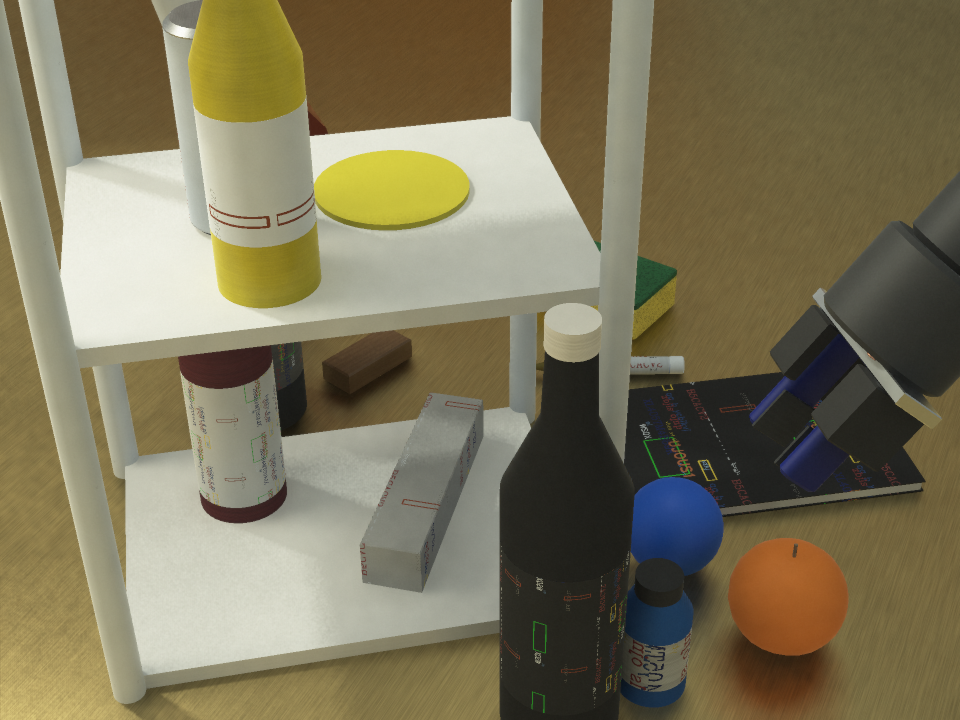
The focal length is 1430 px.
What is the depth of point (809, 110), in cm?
162.7
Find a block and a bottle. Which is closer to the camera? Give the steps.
Block: at (366, 360), depth ≈ 119.7 cm
Bottle: at (565, 542), depth ≈ 77.9 cm
Comparison: 77.9 < 119.7
Closer: bottle
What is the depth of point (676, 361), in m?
1.203
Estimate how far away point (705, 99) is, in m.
1.652
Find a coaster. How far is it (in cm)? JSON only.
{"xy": [391, 190], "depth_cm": 91.2}
